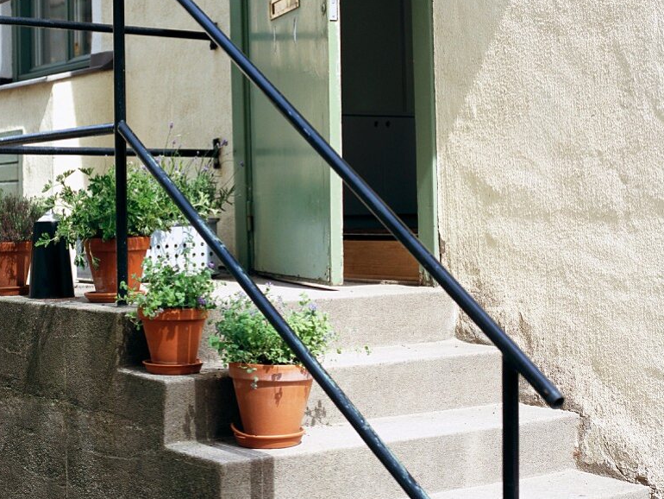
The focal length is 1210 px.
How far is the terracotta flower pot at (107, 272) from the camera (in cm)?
425.8
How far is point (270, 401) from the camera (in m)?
3.480
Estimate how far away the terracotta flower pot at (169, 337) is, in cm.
371.9
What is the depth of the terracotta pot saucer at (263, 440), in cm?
349.0
